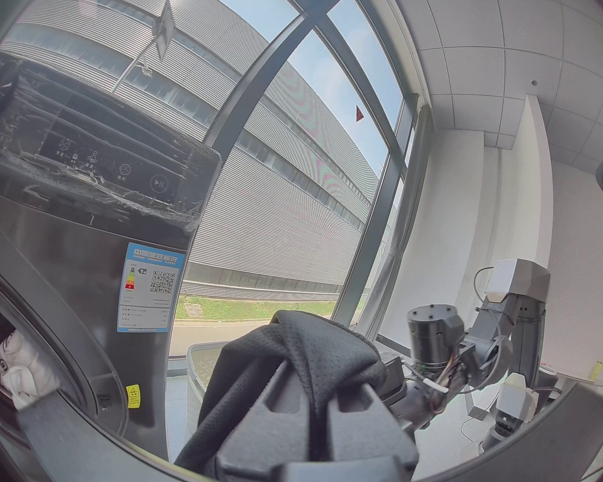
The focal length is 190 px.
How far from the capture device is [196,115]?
56.2 cm

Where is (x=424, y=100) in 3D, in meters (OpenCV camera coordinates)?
(1.273, -1.498, 1.462)

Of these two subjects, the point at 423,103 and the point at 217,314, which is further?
the point at 423,103

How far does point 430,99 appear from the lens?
1.423 metres

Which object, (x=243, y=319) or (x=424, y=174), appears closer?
(x=243, y=319)

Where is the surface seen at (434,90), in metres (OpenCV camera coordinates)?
(1.324, -1.550, 1.310)

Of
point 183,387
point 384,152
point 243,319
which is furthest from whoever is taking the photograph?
point 384,152

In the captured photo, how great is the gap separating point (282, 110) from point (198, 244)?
664 millimetres

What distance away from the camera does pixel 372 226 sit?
1475 mm

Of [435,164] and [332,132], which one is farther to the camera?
[435,164]

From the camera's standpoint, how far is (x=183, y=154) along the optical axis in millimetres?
174

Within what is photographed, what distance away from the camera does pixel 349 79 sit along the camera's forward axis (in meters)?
0.893

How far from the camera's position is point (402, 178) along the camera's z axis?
163.1 cm

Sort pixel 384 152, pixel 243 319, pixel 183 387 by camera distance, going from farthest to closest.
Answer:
pixel 384 152, pixel 243 319, pixel 183 387

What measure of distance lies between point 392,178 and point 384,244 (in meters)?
0.644

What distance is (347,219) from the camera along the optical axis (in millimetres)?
1294

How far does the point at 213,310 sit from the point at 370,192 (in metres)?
1.328

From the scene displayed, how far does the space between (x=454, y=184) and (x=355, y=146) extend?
1323 mm

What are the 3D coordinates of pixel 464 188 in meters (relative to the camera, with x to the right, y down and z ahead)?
(1.669, -0.550, 1.498)

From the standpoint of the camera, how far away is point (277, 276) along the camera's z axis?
99.4cm

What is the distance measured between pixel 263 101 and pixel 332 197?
2.149ft

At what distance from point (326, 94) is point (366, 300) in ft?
5.854

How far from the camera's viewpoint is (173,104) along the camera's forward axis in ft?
1.629
